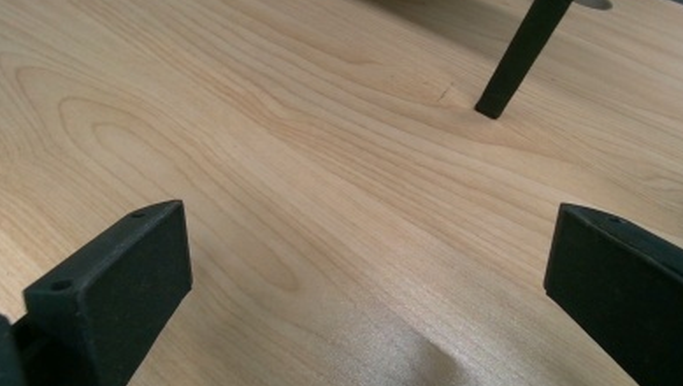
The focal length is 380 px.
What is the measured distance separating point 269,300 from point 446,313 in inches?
2.69

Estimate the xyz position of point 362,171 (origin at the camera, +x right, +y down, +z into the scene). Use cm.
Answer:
(1.0, -1.1, 18.8)

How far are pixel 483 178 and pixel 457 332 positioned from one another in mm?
87

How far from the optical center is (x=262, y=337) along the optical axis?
13.2 cm

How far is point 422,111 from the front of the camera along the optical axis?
0.736 feet

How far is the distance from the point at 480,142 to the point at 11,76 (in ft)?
0.81

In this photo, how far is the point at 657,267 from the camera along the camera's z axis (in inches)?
2.65

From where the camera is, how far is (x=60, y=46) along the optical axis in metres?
0.20

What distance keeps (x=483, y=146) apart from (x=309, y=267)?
0.12m

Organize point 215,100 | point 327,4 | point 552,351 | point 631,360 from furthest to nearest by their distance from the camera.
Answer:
point 327,4 → point 215,100 → point 552,351 → point 631,360

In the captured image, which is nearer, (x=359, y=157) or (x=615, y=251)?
(x=615, y=251)

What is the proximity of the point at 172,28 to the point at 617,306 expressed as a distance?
0.25 metres

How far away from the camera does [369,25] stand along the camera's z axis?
0.897ft

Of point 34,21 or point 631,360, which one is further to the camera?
point 34,21

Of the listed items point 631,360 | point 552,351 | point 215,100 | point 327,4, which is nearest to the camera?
point 631,360

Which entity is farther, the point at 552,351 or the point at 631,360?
the point at 552,351

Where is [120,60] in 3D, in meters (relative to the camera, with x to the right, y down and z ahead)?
(-0.122, -0.073, 0.205)

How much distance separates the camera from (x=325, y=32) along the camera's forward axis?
10.17 inches

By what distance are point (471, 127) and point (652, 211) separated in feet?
0.34

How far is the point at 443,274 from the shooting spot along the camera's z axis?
0.527ft

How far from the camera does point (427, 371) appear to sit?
134 mm

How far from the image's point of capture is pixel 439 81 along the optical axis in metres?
0.25

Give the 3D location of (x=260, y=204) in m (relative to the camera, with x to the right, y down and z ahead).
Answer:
(-0.035, 0.005, 0.165)
